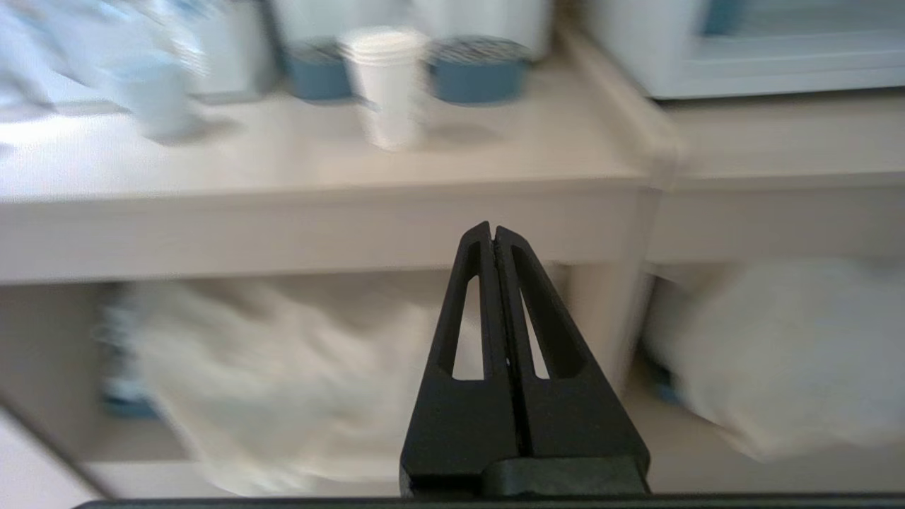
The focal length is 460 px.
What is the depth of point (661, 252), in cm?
46.9
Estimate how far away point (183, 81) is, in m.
0.502
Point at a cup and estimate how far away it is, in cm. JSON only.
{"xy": [384, 50], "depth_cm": 40.4}
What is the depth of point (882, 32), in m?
0.535
